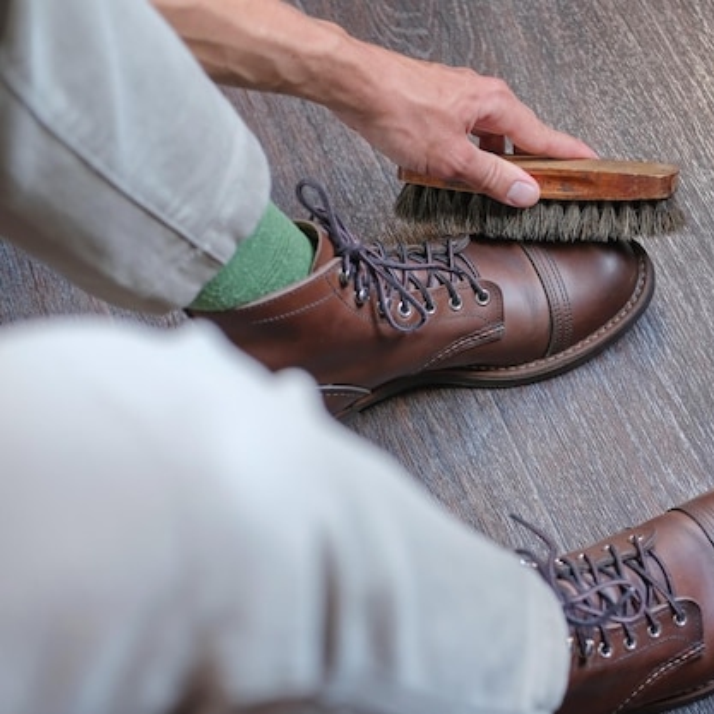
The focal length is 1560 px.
Is it the brown leather boot at pixel (440, 310) or the brush bristles at pixel (538, 218) that's larger?
The brown leather boot.

Quick check: width of the shoe brush at pixel (559, 202)?
4.9 cm.

What's the span of the shoe brush at pixel (559, 202) along its longest direction?
17.3 cm.

How far from the camera would you say the green sock at pixel (259, 264) is?
86.5 cm.

Between the brown leather boot at pixel (440, 310) and the boot sole at pixel (536, 365), how far is it?
8.1 cm.

